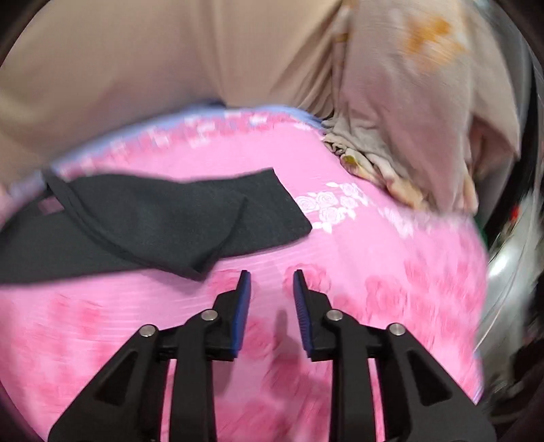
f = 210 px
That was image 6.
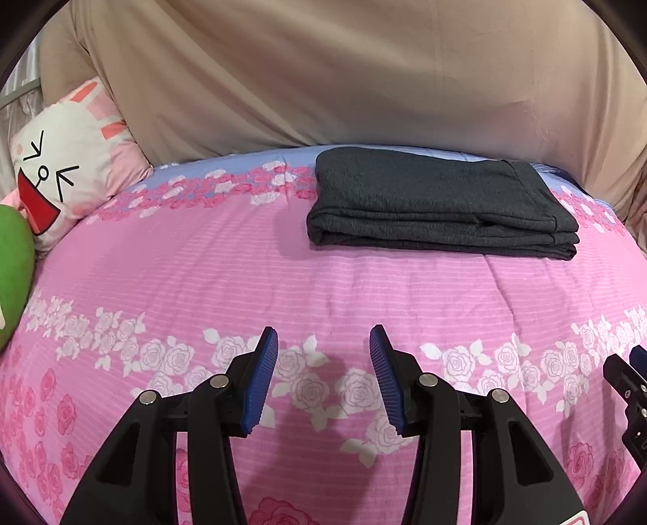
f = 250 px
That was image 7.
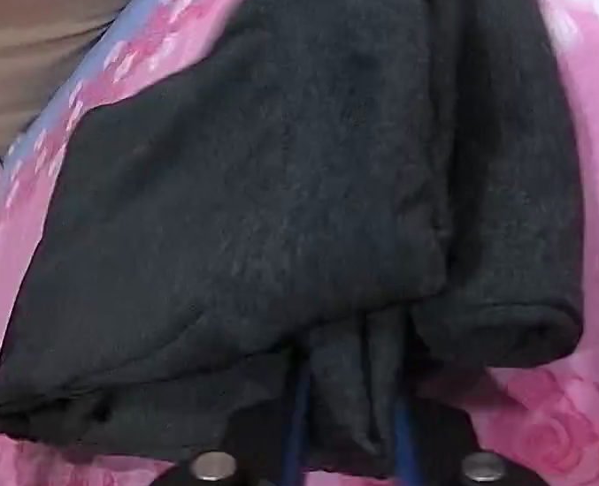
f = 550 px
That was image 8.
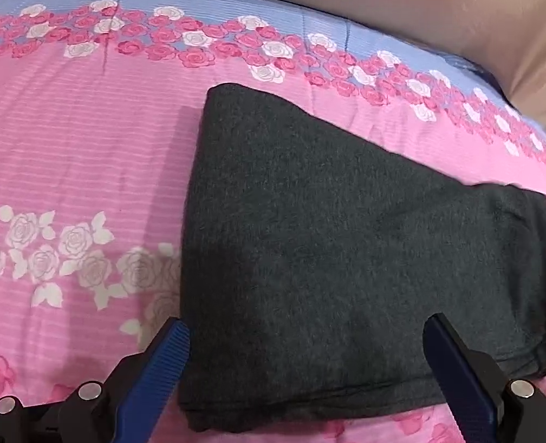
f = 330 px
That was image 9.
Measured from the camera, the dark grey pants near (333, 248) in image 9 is 18 centimetres away.
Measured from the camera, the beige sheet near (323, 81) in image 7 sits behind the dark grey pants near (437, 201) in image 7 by 11 centimetres.
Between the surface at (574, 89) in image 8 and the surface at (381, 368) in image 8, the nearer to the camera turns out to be the surface at (381, 368) in image 8.
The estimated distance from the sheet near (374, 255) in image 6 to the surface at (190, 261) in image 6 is 16 centimetres.
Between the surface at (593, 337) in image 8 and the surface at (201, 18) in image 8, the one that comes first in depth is the surface at (593, 337) in image 8.
